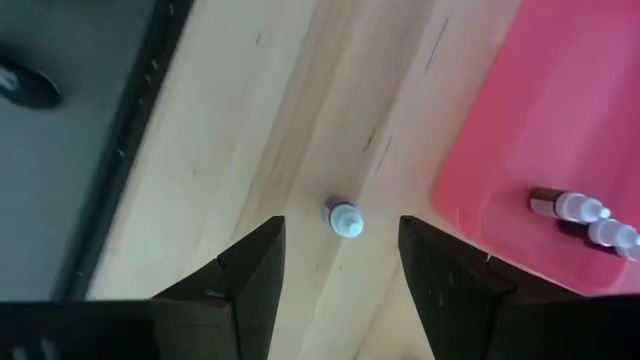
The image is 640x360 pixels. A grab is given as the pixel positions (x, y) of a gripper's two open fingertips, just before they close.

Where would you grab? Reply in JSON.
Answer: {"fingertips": [[337, 185], [341, 241]]}

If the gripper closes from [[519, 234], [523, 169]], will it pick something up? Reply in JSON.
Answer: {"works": false, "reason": "misses"}

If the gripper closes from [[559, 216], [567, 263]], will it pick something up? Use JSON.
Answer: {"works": false, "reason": "finger_hits_object"}

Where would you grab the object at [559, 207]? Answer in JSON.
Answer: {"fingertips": [[551, 173], [557, 227]]}

